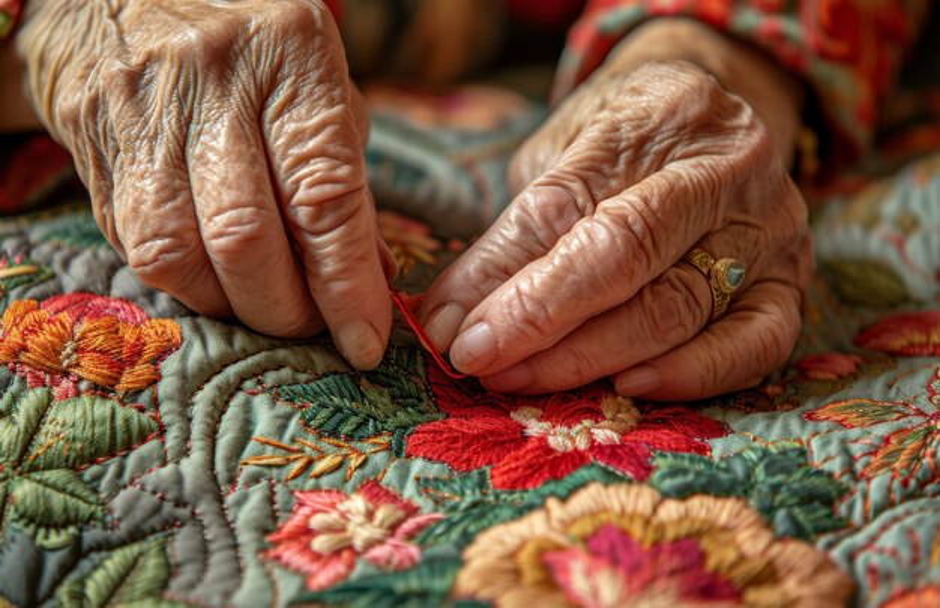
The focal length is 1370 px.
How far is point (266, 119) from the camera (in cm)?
29.6
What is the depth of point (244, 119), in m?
0.294
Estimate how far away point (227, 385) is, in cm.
29.4
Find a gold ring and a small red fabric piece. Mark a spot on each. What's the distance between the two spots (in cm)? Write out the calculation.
Gold ring: pixel (718, 278), depth ≈ 32.6 cm
Small red fabric piece: pixel (419, 331), depth ≈ 31.2 cm
Difference in the image plane ≈ 7.2 cm
Depth difference = 32.6 - 31.2 = 1.4 cm
Total distance = √(difference in the image plane² + depth difference²) = √(7.2² + 1.4²) = 7.3 cm
